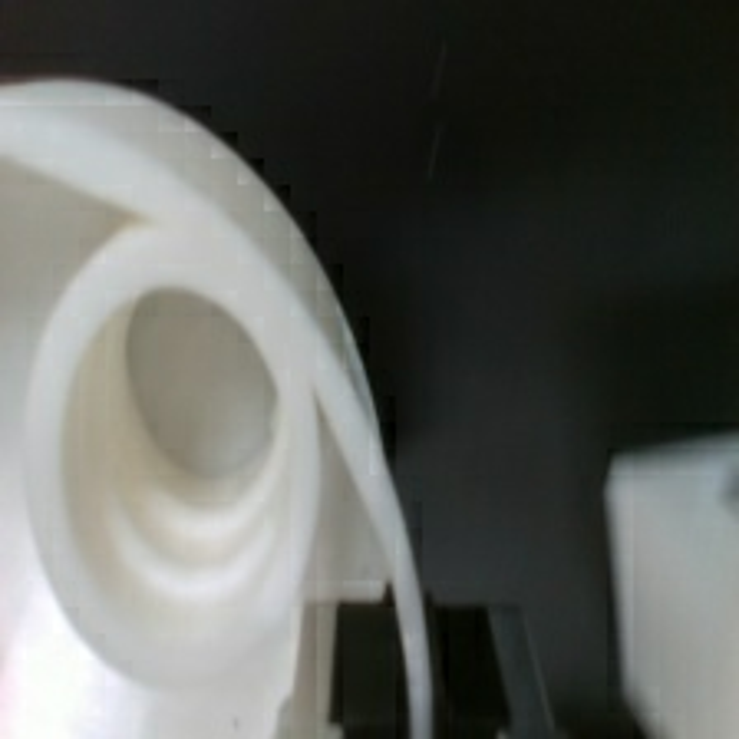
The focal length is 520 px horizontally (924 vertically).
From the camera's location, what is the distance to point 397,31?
81 mm
